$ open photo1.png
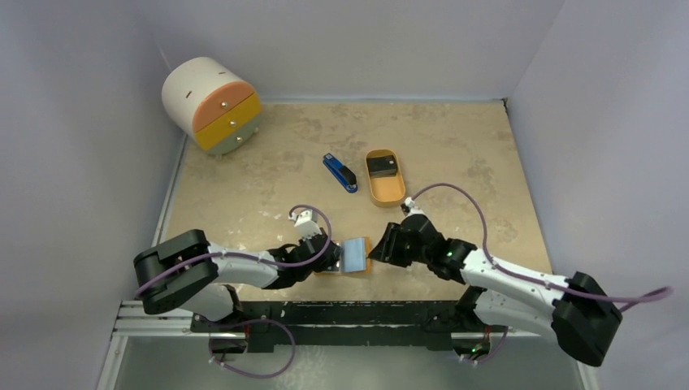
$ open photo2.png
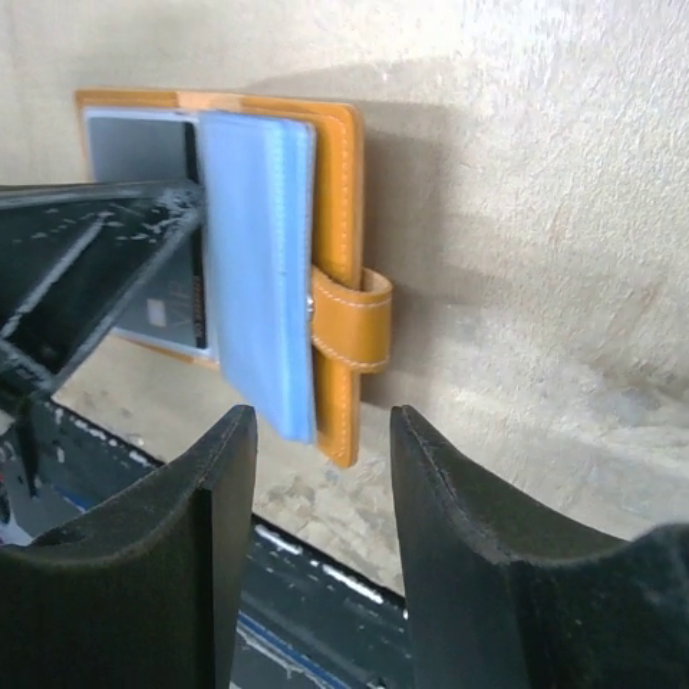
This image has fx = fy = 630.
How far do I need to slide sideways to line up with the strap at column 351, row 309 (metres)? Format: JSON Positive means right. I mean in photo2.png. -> {"right_m": 0.008}
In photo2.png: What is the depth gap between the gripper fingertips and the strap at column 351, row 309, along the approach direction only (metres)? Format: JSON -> {"estimate_m": 0.029}
